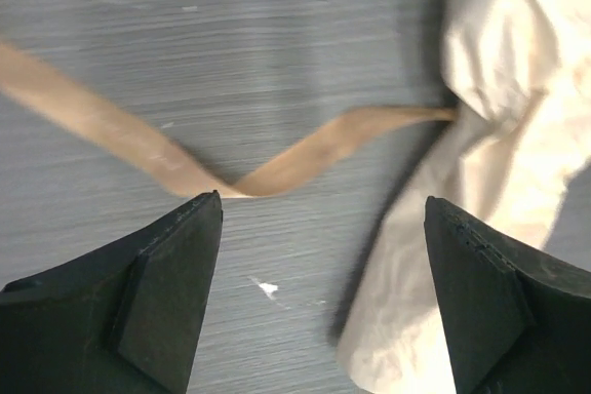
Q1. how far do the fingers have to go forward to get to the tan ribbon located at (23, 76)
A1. 0.117 m

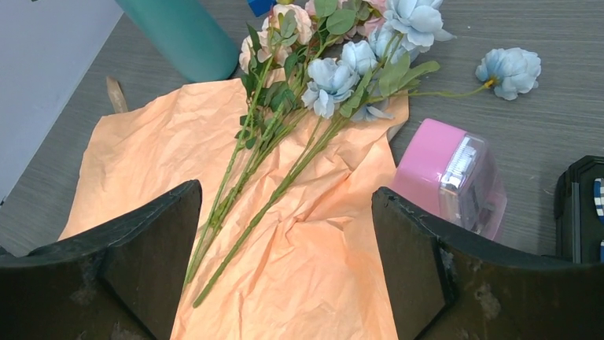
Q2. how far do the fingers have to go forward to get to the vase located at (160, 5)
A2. 0.331 m

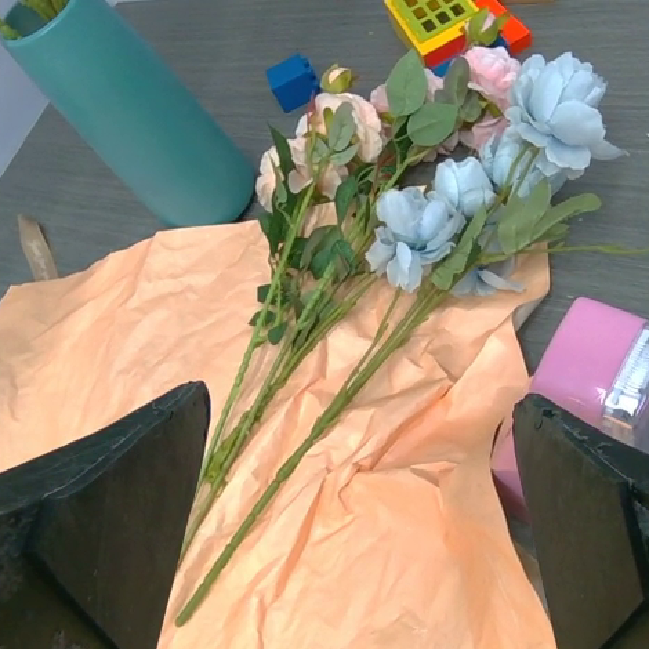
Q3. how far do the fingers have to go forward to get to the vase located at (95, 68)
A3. 0.318 m

